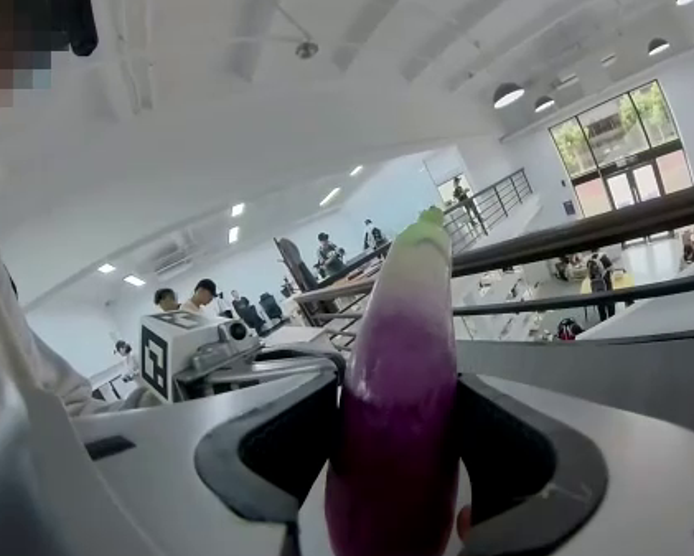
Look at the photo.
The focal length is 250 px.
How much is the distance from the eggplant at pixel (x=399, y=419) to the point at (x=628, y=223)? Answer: Approximately 70 centimetres
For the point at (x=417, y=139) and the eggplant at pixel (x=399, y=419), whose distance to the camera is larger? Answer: The point at (x=417, y=139)
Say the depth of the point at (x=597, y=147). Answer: Approximately 405 centimetres
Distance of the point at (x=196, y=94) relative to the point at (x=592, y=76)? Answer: Approximately 781 centimetres
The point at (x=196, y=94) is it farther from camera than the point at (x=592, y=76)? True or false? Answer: False
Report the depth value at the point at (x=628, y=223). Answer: Approximately 34 centimetres
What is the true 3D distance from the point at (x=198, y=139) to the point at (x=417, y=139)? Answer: Approximately 343 centimetres
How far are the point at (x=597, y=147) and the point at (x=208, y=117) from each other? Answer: Approximately 867 centimetres
